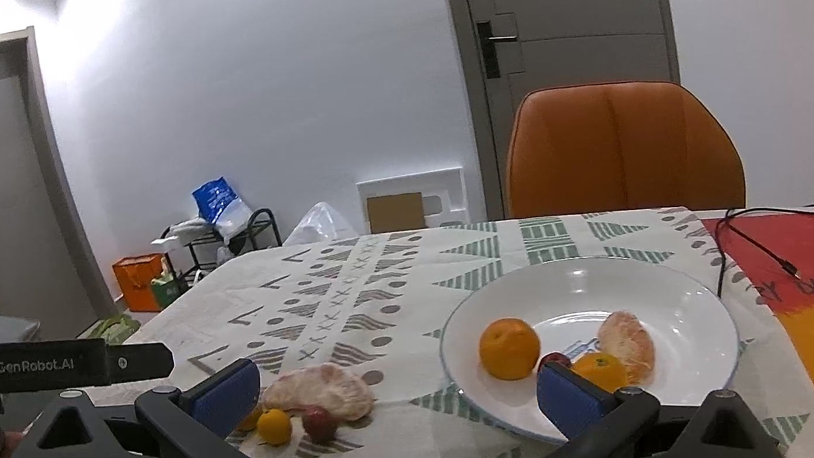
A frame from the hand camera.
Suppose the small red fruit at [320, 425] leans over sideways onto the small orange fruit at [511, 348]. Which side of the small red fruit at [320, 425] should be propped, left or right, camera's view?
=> Right
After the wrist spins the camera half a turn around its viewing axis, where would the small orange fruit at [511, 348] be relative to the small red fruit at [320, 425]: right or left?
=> Left
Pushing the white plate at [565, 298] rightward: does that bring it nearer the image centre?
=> No
